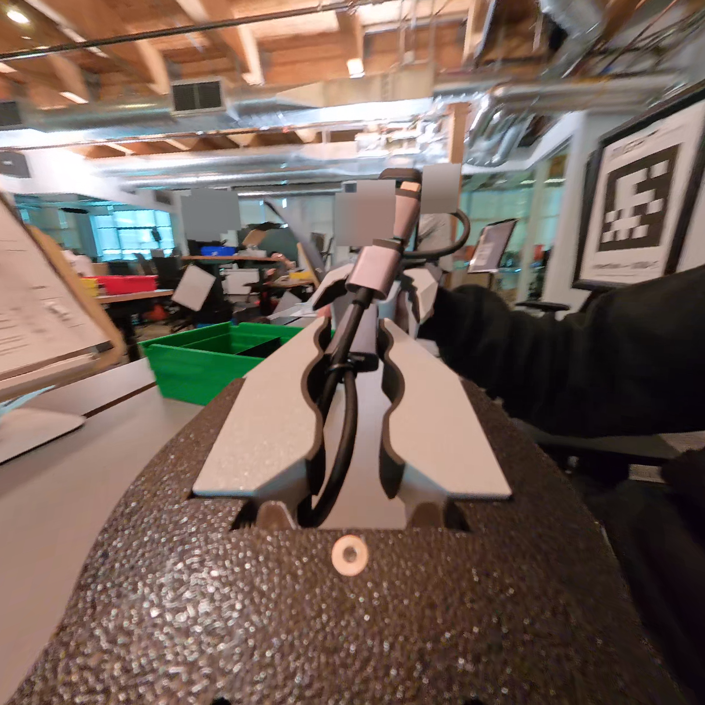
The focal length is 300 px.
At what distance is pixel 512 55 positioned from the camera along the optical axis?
124.75 inches

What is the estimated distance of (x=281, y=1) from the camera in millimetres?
2871

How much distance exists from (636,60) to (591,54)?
0.442m

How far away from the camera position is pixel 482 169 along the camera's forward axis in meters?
4.671

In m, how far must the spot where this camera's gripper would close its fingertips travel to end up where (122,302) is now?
2.392

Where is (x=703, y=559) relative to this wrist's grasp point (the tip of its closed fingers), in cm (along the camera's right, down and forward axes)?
(25.1, 16.3, 5.9)

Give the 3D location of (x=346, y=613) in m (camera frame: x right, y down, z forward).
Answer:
(-0.001, 0.038, 0.044)

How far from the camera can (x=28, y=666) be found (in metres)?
0.174

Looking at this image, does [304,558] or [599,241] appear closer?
[304,558]

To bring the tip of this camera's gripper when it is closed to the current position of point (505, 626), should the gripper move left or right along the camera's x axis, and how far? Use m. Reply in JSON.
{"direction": "right", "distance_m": 0.022}

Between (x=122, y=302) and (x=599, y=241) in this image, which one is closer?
(x=599, y=241)

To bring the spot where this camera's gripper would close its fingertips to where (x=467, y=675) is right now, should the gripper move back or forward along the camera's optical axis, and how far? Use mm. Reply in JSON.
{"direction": "back", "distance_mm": 114}

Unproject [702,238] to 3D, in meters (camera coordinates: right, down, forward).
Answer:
(2.779, -0.905, 2.348)

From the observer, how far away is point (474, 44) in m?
2.961

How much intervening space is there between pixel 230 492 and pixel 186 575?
0.017 metres

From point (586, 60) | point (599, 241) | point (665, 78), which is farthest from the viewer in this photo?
point (586, 60)

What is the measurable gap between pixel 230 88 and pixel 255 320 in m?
3.767

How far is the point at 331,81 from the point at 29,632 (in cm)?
428.6

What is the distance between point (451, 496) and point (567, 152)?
18.489 feet

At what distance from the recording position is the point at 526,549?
54mm

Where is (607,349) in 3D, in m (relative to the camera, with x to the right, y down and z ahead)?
(0.275, -0.003, 0.319)

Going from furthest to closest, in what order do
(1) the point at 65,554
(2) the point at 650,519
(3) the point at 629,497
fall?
(3) the point at 629,497 > (2) the point at 650,519 > (1) the point at 65,554

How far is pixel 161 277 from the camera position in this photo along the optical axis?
391.8 centimetres

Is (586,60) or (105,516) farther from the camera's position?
(586,60)

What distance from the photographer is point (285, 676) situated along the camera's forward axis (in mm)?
38

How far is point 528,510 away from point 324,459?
0.049 metres

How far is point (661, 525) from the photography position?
10.02 inches
